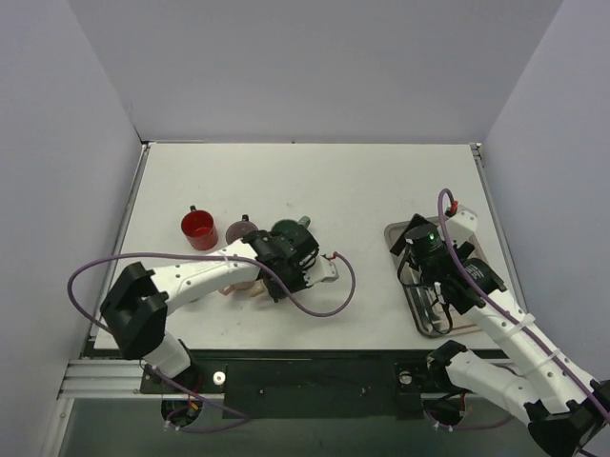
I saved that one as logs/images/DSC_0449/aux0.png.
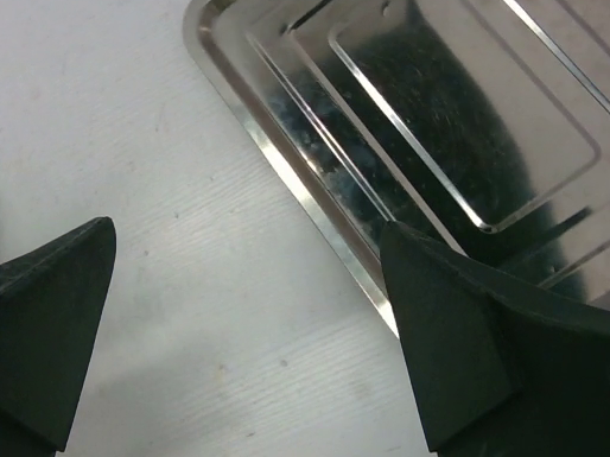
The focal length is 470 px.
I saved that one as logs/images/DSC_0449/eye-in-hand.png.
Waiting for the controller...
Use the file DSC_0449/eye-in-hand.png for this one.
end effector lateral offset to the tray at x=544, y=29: 19.1 cm to the right
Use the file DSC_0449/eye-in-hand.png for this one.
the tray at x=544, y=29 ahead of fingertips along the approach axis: 18.3 cm
